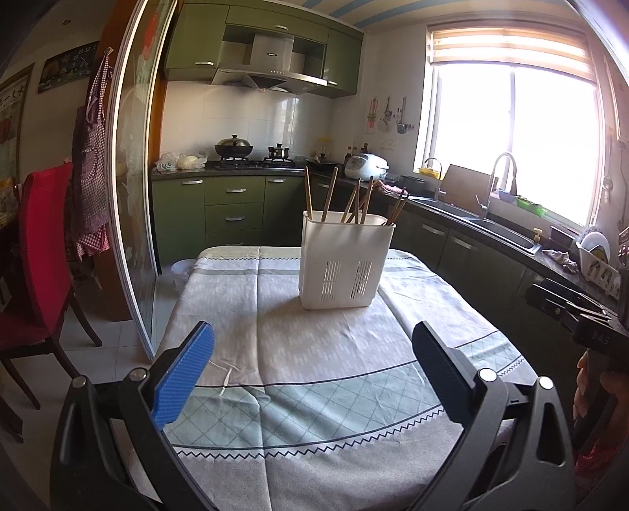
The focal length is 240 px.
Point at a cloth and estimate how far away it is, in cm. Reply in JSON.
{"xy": [315, 346], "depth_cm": 33.1}
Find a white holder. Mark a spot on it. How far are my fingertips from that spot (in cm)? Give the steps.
Where the fingertips would meet: at (312, 320), depth ≈ 13.1 cm
White holder: at (345, 259), depth ≈ 37.4 cm
Ahead = object depth - fingertip depth = 37.4 - 13.1 = 24.3 cm
Right of the fingertips ≈ 5.1 cm
Down from the fingertips ≈ -3.2 cm
Straight-line distance = sqrt(ahead^2 + right^2 + down^2) = sqrt(24.3^2 + 5.1^2 + (-3.2)^2) = 25.0 cm
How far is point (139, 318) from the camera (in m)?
0.83
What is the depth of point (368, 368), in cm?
29.9
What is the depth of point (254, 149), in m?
2.10
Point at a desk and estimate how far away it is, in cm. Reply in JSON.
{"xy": [334, 393], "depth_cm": 25.9}
